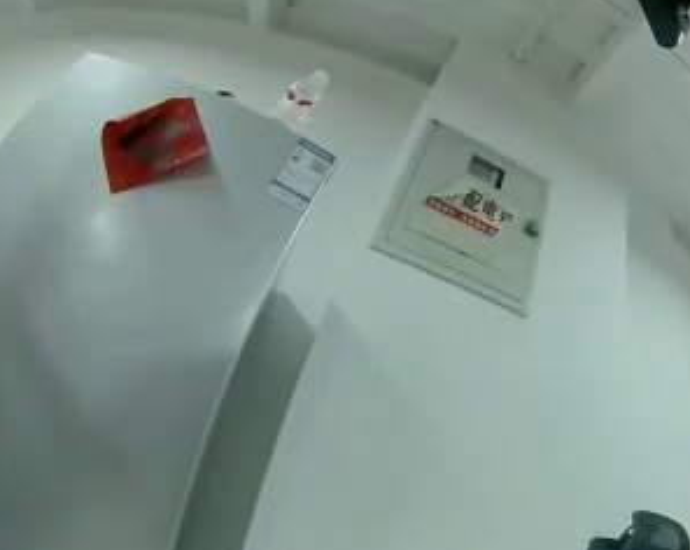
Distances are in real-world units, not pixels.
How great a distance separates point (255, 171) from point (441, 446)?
0.66m

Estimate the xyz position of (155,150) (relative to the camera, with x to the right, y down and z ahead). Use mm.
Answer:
(-273, -190, 520)

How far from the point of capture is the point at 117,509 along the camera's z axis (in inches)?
13.42

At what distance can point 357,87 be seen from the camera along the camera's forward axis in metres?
1.55

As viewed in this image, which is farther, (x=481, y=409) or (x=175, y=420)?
(x=481, y=409)

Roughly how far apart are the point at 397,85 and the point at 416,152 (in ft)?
2.29

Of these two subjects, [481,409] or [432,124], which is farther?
[432,124]

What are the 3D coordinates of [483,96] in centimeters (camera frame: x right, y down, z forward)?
(48.7, -71.2, 131.0)

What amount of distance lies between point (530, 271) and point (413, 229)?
1.201ft

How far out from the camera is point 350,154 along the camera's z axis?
1.36 metres

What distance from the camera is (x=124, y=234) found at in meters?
0.47

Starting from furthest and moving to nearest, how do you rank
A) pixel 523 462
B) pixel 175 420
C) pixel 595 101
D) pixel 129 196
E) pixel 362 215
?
pixel 595 101
pixel 362 215
pixel 523 462
pixel 129 196
pixel 175 420

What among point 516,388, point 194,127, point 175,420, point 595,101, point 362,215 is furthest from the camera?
point 595,101

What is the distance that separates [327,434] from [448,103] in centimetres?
116.7

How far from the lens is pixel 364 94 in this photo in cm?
153.8

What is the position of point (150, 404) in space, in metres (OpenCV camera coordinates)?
(-0.246, 0.141, 0.403)

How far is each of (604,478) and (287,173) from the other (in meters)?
1.09

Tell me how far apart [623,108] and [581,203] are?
761 mm

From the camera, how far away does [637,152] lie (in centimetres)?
151.2

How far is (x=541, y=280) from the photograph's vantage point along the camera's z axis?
95.9 cm

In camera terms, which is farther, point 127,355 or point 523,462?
point 523,462

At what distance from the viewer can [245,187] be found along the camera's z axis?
1.809ft

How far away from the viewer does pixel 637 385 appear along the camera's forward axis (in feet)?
3.57
